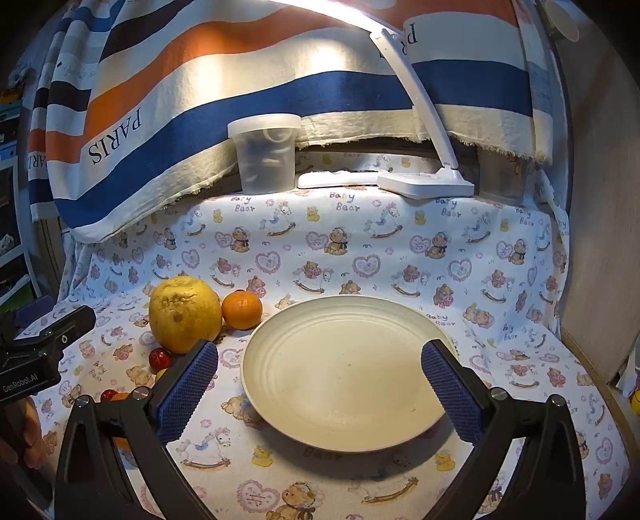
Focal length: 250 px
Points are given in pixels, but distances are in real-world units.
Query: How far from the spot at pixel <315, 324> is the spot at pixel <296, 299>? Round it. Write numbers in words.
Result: Seven centimetres.
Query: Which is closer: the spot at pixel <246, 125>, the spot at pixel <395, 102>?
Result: The spot at pixel <246, 125>.
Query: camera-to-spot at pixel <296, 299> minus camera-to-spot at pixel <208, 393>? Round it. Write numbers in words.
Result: Fourteen centimetres.
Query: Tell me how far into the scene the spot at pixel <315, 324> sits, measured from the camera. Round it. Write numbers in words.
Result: Twenty-seven centimetres.
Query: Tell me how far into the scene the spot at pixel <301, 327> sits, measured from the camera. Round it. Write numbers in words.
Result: Twenty-seven centimetres.
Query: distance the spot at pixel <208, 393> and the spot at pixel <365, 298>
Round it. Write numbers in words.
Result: Twenty centimetres.
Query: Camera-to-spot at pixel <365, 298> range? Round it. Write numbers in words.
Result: Twenty-nine centimetres.
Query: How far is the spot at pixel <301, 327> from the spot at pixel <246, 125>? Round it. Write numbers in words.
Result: Twenty-six centimetres.
